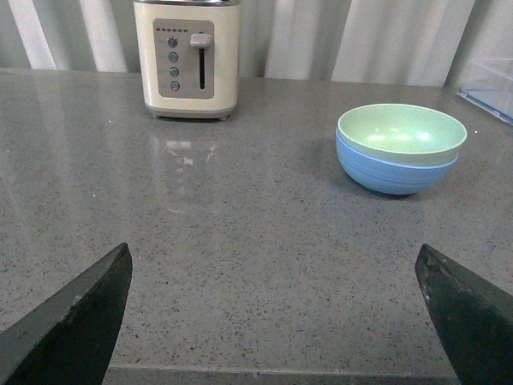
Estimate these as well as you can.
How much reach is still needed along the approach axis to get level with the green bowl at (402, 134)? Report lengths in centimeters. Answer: 33.5 centimeters more.
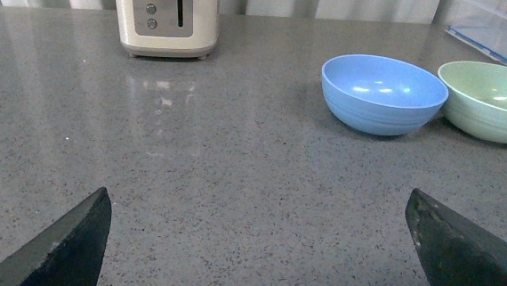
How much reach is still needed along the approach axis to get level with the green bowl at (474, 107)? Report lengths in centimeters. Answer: 25.1 centimeters more.
